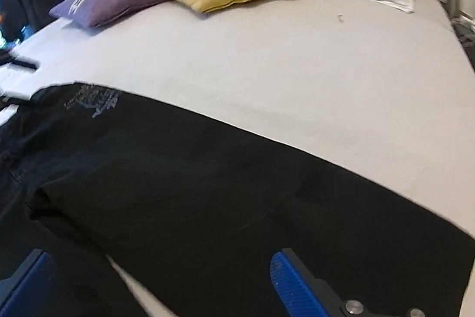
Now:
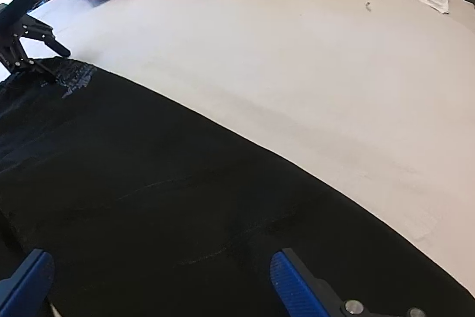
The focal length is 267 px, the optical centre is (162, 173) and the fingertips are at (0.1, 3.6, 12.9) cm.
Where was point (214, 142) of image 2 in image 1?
[238, 141]
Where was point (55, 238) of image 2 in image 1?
[118, 236]
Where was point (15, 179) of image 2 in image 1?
[76, 184]
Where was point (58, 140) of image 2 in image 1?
[102, 152]
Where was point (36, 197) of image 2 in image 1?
[102, 198]
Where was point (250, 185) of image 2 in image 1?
[274, 168]
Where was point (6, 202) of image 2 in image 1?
[72, 205]
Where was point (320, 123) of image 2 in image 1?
[317, 119]
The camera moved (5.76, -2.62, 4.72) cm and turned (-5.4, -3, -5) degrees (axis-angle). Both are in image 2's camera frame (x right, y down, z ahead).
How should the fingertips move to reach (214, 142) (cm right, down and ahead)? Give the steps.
Same point in image 1: (238, 141)
Lens distortion: too large to triangulate
Estimated depth ≈ 22.1 cm
Right of the camera = (x − centre x) × depth ÷ focal length = (214 − 162) × 22.1 ÷ 267 = 4.3 cm
Down from the camera = (y − centre y) × depth ÷ focal length = (142 − 173) × 22.1 ÷ 267 = -2.6 cm
Offset = (right, down, depth) − fingertips = (4.3, -2.6, 22.1) − (0.1, 3.6, 12.9) = (4.2, -6.2, 9.2) cm
Between the fingers? no
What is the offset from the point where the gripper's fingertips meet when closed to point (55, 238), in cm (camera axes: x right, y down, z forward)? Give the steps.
Same point in image 1: (118, 236)
Lens distortion: too large to triangulate
Estimated depth ≈ 18.0 cm
Right of the camera ≈ -7.8 cm
Down from the camera ≈ 4.8 cm
Offset = (right, down, depth) − fingertips = (-7.8, 4.8, 18.0) − (0.1, 3.6, 12.9) = (-7.9, 1.2, 5.1) cm
Between the fingers? no
